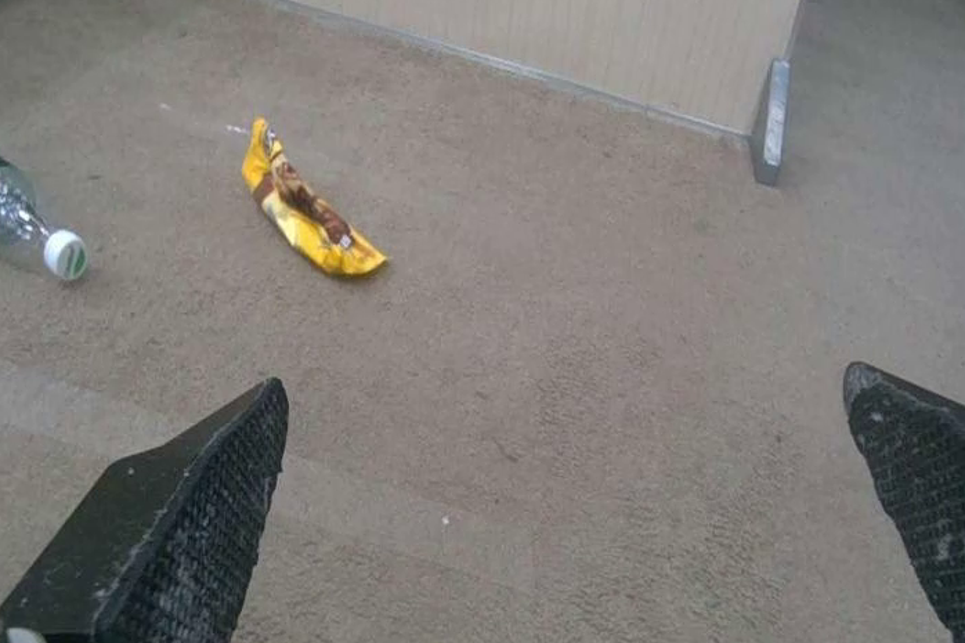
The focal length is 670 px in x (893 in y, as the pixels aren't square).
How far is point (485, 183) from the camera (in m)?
0.908
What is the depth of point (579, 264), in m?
0.818
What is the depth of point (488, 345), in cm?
68.4
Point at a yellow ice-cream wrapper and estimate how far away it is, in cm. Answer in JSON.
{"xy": [302, 215], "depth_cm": 72.6}
